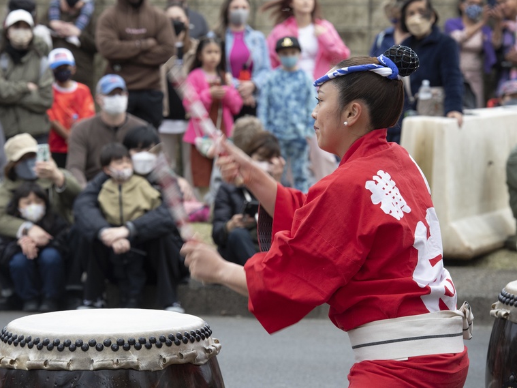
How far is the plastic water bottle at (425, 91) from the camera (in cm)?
1667.2
